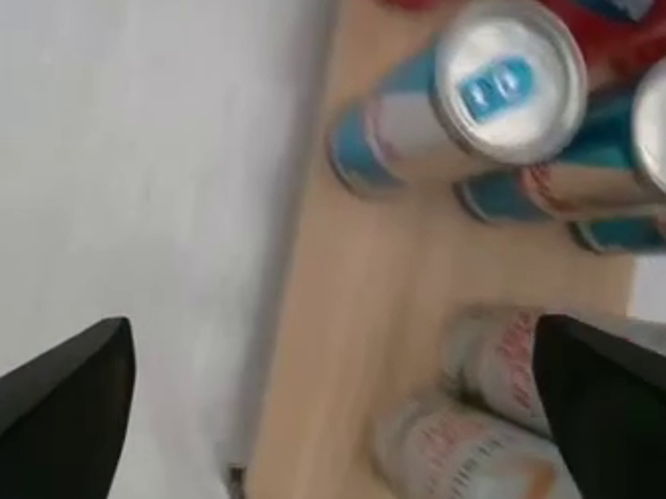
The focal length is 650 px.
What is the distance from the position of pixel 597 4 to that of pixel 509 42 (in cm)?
10.6

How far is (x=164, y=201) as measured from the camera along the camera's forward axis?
1.138 ft

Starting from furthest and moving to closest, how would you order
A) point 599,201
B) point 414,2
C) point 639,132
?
point 414,2, point 599,201, point 639,132

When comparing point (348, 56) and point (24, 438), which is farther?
point (348, 56)

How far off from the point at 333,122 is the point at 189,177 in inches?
3.36

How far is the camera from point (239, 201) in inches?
14.12

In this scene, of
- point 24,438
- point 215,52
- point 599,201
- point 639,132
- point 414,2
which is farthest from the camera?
point 215,52

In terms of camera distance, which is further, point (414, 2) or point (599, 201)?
point (414, 2)

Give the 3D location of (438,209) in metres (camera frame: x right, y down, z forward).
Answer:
(0.054, -0.021, 0.344)

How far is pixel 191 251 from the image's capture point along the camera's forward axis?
0.350m

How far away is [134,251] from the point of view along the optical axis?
1.121 feet

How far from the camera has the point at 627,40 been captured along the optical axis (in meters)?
0.304

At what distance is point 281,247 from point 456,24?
184 mm

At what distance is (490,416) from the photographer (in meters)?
0.285

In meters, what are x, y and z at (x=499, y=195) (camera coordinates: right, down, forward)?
(0.076, -0.025, 0.307)

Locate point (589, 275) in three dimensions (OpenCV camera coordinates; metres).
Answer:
(0.139, 0.014, 0.367)

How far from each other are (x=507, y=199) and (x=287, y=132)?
0.131 metres

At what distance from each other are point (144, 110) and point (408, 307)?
0.581 feet

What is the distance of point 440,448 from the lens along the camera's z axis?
266mm

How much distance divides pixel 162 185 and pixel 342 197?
3.94 inches

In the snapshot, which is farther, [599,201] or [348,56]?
[348,56]

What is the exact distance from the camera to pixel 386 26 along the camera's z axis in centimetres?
33.7

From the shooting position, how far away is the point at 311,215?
325mm
